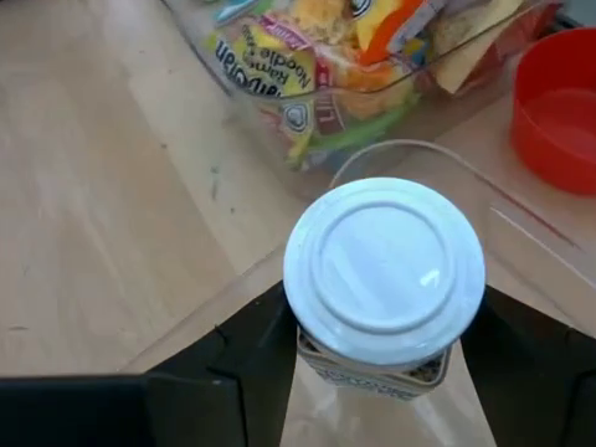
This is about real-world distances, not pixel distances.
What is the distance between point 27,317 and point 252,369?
0.875 feet

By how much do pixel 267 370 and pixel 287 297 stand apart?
1.6cm

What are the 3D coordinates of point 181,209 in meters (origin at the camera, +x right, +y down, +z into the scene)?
(-0.082, -0.010, 0.295)

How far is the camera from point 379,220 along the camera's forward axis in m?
0.087

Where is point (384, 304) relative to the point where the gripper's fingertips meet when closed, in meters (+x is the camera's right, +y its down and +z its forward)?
(-0.004, -0.003, -0.029)

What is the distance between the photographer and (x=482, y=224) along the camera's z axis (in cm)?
25.2

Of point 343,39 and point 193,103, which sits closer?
point 343,39

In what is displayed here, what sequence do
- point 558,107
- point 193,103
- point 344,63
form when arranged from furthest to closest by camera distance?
point 193,103 > point 558,107 > point 344,63

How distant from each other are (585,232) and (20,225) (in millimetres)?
390

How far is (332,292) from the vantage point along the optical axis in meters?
0.081

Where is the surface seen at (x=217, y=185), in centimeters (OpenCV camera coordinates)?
(-5.7, -2.8, 30.0)

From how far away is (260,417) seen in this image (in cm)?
7.0

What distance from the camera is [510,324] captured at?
0.237 ft

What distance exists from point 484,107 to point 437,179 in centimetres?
7.9

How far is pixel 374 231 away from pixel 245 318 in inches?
1.27

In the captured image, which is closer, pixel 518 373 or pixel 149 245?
pixel 518 373

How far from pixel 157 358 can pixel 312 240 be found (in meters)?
0.195

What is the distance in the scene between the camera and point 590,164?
0.704ft

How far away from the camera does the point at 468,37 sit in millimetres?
250

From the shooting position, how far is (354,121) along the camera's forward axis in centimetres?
24.5

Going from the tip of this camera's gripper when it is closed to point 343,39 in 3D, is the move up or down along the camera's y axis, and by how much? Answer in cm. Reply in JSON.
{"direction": "up", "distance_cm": 12.5}

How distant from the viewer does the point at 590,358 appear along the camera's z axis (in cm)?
5.8

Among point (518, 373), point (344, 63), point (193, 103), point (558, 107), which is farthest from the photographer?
point (193, 103)

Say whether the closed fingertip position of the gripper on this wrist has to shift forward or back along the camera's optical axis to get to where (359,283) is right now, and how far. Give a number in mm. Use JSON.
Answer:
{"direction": "back", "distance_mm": 26}

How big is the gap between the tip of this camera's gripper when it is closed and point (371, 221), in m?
0.029

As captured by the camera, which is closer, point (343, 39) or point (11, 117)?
point (343, 39)

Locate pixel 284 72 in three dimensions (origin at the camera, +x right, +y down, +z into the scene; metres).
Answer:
(-0.007, -0.089, 0.238)
